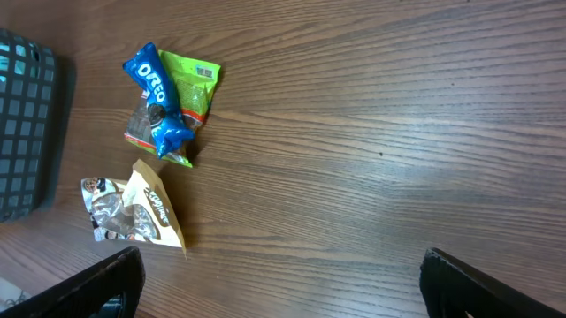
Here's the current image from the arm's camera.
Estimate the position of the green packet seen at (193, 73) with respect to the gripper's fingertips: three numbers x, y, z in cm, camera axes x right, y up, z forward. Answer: (-13.4, 16.4, 34.5)
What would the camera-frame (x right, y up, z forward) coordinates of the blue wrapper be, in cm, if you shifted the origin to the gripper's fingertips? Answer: (-19.4, 16.2, 31.4)
